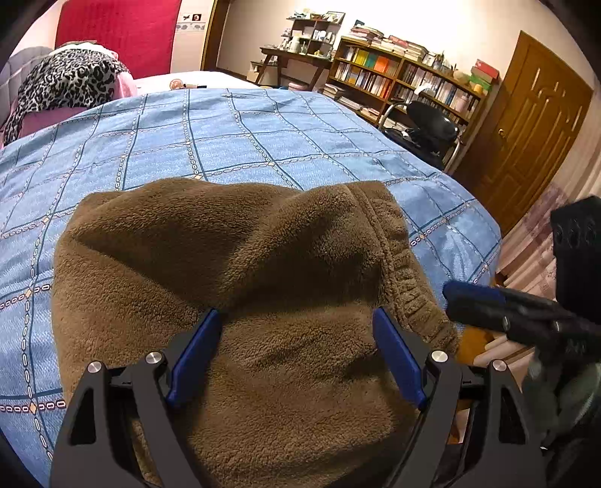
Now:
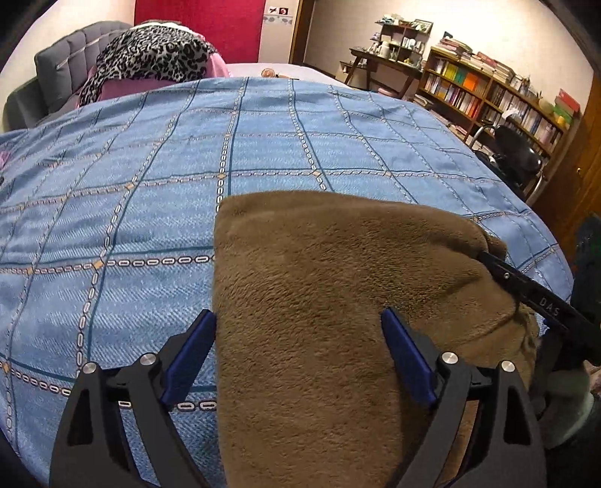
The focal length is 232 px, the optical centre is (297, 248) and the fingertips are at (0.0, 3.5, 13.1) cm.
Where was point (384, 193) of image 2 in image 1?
[263, 182]
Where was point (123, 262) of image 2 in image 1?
[45, 286]
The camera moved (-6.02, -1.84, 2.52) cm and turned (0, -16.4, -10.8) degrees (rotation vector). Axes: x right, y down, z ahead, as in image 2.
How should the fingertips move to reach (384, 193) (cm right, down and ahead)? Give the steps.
In image 1: (263, 182)
Lens distortion: too large to triangulate
Depth ≈ 31.1 cm
Right of the camera ≈ 12.5 cm
Down from the camera ≈ -7.9 cm
From the fingertips = (right, down, depth) - fingertips = (12.5, -7.9, 31.1) - (0.0, 3.5, 13.1) = (12.5, -11.4, 18.0) cm
Between the fingers? no
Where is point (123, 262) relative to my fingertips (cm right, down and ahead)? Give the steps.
In image 1: (45, 286)
Lens distortion: too large to triangulate
Depth ≈ 17.6 cm
Right of the camera ≈ -16.8 cm
Down from the camera ≈ 1.3 cm
From the fingertips = (right, down, depth) - fingertips = (-16.8, 1.3, 17.6) - (0.0, 3.5, 13.1) = (-16.8, -2.2, 4.5) cm
Between the fingers? no
